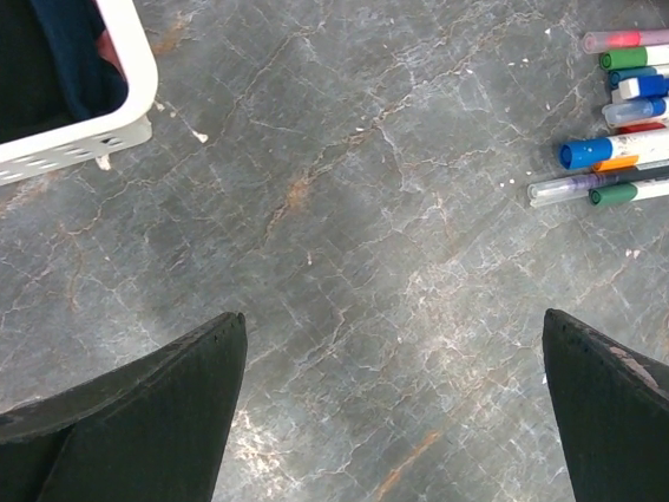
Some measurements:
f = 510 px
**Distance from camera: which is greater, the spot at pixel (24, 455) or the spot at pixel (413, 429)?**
the spot at pixel (413, 429)

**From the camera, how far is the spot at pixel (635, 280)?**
333 mm

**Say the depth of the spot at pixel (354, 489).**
298 mm

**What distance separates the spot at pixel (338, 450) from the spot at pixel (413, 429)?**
47 mm

